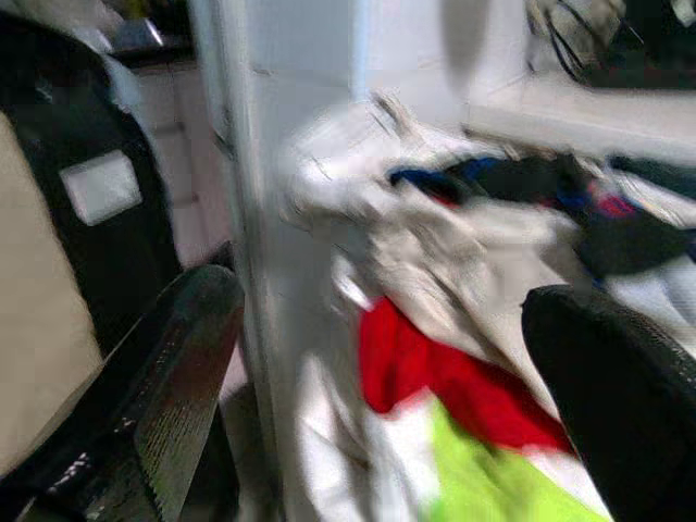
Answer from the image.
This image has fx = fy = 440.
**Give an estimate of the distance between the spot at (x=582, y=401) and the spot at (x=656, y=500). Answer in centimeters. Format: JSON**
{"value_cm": 2.0}

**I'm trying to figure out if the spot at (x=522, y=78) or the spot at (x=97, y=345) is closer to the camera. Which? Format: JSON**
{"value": "spot at (x=97, y=345)"}

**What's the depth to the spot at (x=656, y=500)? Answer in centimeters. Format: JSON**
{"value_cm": 6.4}

